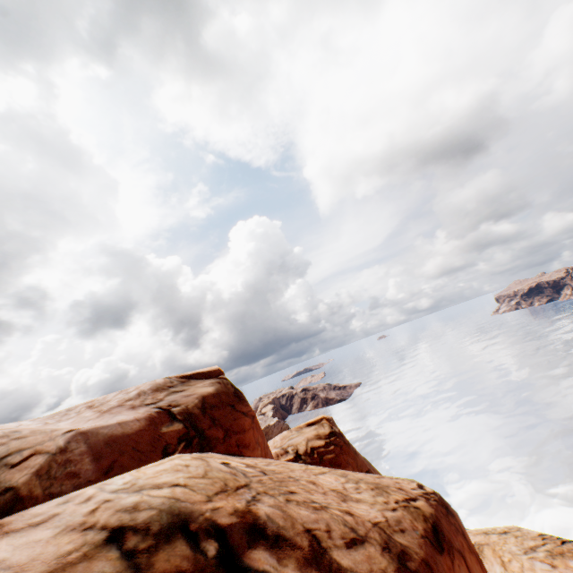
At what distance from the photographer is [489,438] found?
52438mm

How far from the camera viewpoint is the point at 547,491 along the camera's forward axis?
3600 centimetres

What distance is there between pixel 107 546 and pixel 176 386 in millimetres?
10648

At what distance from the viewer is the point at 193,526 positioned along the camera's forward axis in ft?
14.4

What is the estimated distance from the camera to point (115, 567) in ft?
11.6

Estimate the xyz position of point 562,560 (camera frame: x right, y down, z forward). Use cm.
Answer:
(1149, 1142, 1192)

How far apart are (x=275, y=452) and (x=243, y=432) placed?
51.6ft

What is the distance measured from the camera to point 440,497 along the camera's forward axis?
9344 millimetres

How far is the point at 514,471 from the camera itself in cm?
4166

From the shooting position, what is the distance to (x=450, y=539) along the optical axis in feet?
24.7

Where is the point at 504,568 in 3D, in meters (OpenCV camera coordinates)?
(9.17, 11.84, 12.05)

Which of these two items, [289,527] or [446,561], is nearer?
[289,527]

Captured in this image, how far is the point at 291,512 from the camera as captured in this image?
18.1ft

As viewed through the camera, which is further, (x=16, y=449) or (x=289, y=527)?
(x=16, y=449)

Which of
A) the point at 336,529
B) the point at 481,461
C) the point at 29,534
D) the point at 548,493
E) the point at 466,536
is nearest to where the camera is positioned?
the point at 29,534

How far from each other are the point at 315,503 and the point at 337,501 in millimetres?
869

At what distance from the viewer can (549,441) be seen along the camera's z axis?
148 ft

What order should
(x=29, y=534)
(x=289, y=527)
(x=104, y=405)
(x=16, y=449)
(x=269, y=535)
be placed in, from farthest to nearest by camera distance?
(x=104, y=405) > (x=16, y=449) > (x=289, y=527) > (x=269, y=535) > (x=29, y=534)

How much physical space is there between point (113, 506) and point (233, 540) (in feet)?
6.43

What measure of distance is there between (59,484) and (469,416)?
7694 centimetres

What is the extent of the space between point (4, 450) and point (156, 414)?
4087 millimetres

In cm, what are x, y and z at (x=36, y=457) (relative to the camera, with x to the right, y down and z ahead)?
(-618, 423, 707)

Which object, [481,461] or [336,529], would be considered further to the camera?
[481,461]
